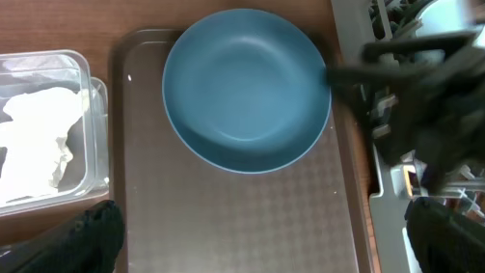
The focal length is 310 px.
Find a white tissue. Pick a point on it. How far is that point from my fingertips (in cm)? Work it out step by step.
Where the fingertips would meet: pixel (259, 215), depth ≈ 9.5 cm
White tissue: pixel (35, 139), depth ≈ 31.9 cm
Forward = object depth − fingertip depth = 31.9 − 9.5 = 22.4 cm
Right of the fingertips ≈ -23.4 cm
Down from the fingertips ≈ 0.2 cm
Total distance = √(forward² + right² + down²) = √(22.4² + (-23.4)² + 0.2²) = 32.4 cm
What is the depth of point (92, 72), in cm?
38.0
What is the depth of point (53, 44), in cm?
37.8
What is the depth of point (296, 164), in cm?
40.8
